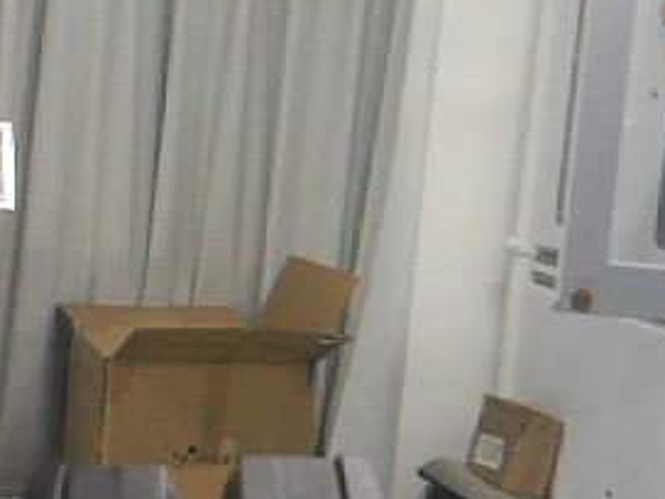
what depth is the spot at x=612, y=233 at
(1) 2.24 metres (2) 1.31 metres
Answer: (1) 2.24 metres
Could you figure out which of the spot at x=487, y=395 and the spot at x=140, y=448 is farther away?
(1) the spot at x=140, y=448 (2) the spot at x=487, y=395
Answer: (2) the spot at x=487, y=395
How far is the spot at x=612, y=233 to the spot at x=343, y=140?
(1) 1.10 metres (2) 1.61 metres
Answer: (1) 1.10 metres
Can you estimate how far the spot at x=140, y=448 is from the spot at x=487, y=395?
(1) 0.32 metres (2) 0.19 metres (3) 0.95 metres (4) 0.55 metres
Answer: (3) 0.95 metres
Is distance camera to the spot at x=358, y=172 smaller than 6 metres?
(1) Yes (2) No
Answer: (1) Yes
